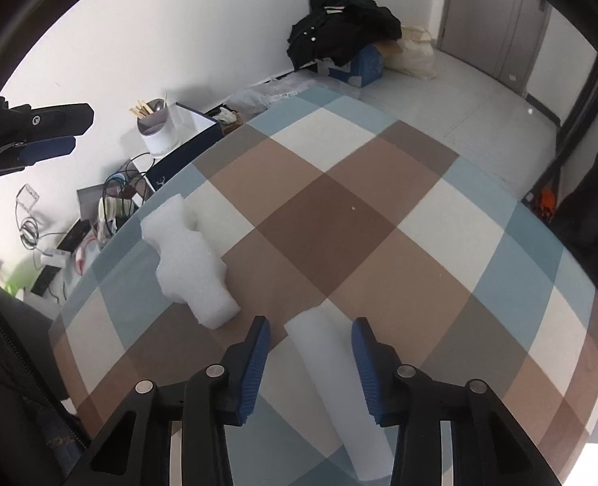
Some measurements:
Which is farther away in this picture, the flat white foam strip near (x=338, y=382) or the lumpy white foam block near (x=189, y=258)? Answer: The lumpy white foam block.
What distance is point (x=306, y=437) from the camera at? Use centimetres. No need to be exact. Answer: About 10 centimetres.
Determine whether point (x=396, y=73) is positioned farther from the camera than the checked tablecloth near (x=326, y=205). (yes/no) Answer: Yes.
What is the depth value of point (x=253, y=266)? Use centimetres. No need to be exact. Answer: About 14 centimetres.
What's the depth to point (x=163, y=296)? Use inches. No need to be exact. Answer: About 6 inches.
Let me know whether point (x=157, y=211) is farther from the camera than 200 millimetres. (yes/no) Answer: No.
